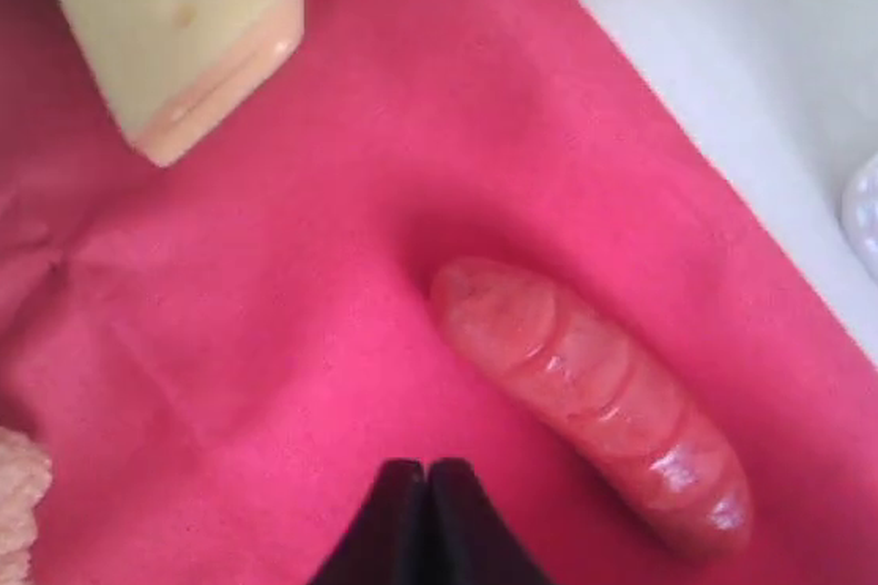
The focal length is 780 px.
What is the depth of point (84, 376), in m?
0.185
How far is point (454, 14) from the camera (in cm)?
19.4
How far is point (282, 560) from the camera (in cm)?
18.7
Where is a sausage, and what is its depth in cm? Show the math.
Pixel: (599, 407)
Edges: (454, 262), (751, 530)
Apparent span = √((751 - 454)² + (530 - 262)²) = 400 px
Real span ≈ 9.2 cm
Depth = focal length × real span / apparent span = 780 × 9.2 / 400 = 17.9 cm
